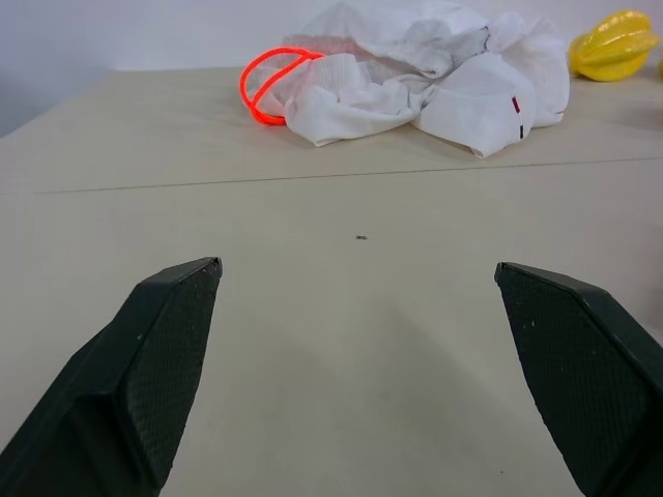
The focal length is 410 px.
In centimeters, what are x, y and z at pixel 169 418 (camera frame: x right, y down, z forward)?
(-2.7, 2.9, 7.0)

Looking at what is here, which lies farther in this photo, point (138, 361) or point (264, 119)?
point (264, 119)

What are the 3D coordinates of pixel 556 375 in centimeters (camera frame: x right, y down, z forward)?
(4.2, 2.3, 7.6)

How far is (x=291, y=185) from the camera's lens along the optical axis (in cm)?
27.0

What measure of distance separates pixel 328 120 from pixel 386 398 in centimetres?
25.3

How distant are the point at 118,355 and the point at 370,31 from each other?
0.439 m

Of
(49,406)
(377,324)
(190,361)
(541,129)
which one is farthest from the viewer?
(541,129)

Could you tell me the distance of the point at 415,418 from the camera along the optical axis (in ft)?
0.389

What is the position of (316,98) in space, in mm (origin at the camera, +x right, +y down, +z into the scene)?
(-11, -125, 337)

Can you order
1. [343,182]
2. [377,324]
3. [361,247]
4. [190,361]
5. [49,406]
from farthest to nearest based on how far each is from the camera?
[343,182], [361,247], [377,324], [190,361], [49,406]

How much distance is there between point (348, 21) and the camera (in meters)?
0.434

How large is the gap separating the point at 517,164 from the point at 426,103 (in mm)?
96

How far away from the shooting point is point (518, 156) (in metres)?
0.296

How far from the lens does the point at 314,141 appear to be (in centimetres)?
32.7

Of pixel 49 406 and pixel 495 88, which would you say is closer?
pixel 49 406

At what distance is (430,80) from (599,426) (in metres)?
0.348

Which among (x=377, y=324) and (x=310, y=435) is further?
(x=377, y=324)

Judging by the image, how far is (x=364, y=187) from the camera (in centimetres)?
26.4

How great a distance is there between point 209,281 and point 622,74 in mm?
568

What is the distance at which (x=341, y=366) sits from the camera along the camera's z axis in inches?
5.51

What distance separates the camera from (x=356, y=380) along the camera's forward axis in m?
0.135

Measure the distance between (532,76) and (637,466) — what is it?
1.175 ft

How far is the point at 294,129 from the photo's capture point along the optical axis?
34.9 centimetres
